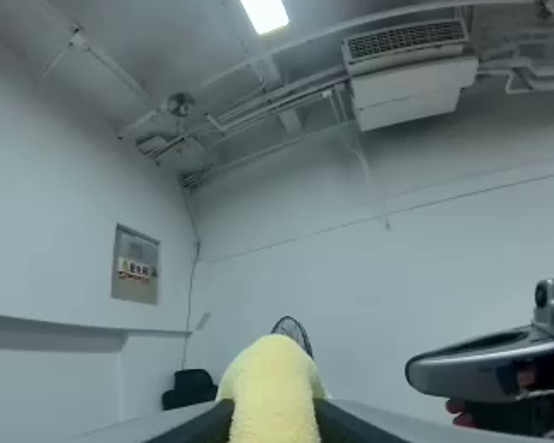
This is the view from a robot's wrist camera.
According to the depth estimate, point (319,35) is 1.6 metres from the camera.
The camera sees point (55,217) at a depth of 1.3 metres.
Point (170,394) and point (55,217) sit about 1.4 metres from each other.
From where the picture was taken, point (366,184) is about 2.2 metres away.
